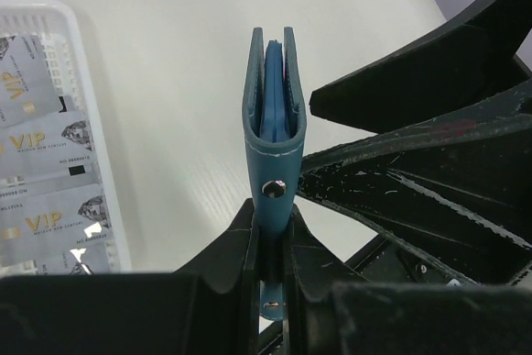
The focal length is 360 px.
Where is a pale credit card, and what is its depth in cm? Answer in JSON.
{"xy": [53, 142], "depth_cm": 32.6}
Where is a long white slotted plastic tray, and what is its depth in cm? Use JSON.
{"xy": [27, 14], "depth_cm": 32.3}
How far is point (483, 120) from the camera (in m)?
0.099
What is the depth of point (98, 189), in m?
0.335
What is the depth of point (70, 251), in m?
0.318
